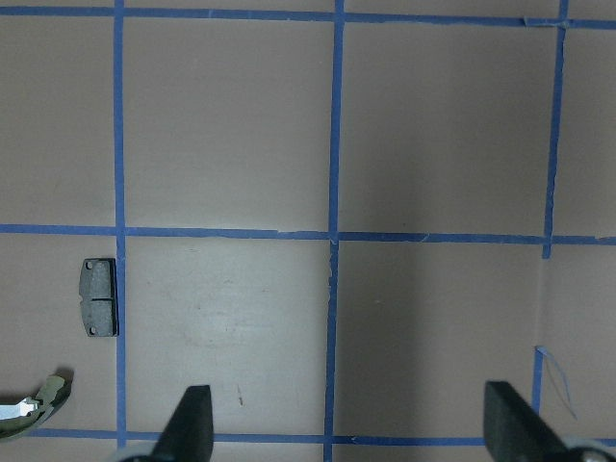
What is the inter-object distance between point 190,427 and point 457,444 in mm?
491

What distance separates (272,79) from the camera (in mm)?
490

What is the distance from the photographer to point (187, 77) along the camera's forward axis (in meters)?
0.489

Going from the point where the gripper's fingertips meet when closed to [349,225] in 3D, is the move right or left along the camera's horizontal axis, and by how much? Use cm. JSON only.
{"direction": "right", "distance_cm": 3.2}

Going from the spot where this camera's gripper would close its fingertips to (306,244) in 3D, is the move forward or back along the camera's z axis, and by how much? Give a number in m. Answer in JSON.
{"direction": "forward", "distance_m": 0.344}

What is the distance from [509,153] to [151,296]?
0.434 metres

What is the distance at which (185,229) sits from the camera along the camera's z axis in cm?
50.1

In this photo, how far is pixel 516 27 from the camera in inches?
19.19

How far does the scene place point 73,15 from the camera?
1.583ft

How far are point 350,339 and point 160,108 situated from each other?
335 mm

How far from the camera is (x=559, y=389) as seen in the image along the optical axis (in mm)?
518

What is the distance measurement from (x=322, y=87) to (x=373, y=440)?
0.408 metres

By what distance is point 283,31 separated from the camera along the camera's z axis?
0.486 metres

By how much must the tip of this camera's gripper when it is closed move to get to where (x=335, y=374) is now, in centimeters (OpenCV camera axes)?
(1.6, 10.7, 35.5)

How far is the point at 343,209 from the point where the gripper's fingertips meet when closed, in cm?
35.2

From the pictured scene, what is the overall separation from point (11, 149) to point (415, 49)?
18.09 inches

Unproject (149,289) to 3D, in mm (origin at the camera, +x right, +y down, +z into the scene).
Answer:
(-182, 64, 506)

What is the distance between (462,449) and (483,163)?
33.3 centimetres

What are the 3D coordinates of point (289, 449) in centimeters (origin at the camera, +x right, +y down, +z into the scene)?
(-2.5, 25.3, 52.2)

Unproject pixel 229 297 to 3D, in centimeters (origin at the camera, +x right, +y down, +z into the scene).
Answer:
(-9.2, 7.4, 50.8)

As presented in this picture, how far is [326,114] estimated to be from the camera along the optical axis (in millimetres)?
493

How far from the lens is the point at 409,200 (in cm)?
50.1
